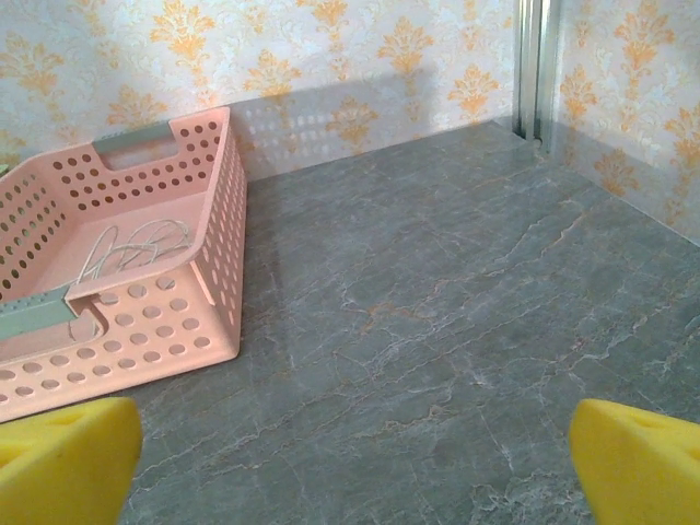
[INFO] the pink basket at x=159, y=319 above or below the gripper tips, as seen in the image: above
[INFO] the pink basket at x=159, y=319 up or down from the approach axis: down
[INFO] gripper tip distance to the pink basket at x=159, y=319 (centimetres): 17
